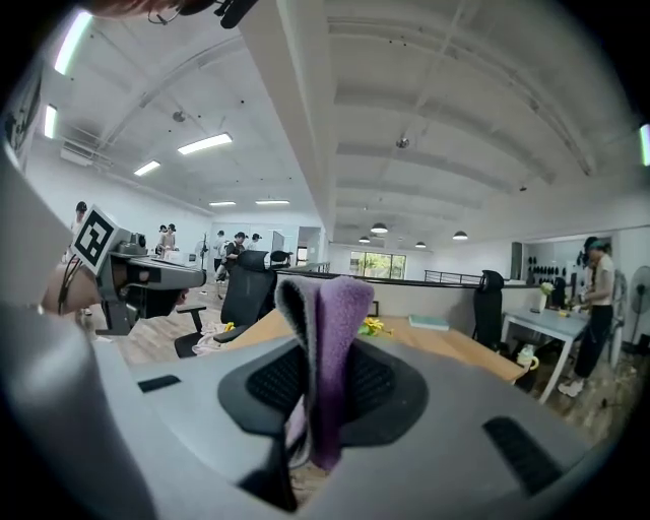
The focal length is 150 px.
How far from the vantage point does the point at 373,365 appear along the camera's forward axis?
6.8 cm

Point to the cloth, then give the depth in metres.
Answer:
(325, 356), 0.082 metres

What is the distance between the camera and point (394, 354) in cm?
6.8

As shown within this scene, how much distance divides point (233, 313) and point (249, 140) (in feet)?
11.808

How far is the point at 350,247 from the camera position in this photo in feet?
21.213

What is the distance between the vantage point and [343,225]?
6658 millimetres

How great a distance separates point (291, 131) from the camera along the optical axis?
1.058 meters

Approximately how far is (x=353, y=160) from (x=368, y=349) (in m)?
4.189

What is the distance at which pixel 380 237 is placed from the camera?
6402 mm

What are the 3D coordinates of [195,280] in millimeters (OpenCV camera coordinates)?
(-180, 34, 173)

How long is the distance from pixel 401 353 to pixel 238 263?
1411 mm

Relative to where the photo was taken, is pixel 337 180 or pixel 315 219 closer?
pixel 337 180

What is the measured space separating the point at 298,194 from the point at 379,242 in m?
3.879

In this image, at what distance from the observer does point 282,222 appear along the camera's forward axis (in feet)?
18.398

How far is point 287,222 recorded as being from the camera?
561.6cm

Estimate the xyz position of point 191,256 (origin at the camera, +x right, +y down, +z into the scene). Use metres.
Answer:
(-3.059, 0.008, 2.836)

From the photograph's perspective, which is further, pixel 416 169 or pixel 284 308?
pixel 416 169

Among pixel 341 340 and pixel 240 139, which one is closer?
pixel 341 340

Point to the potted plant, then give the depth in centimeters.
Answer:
(375, 328), 54.2 centimeters
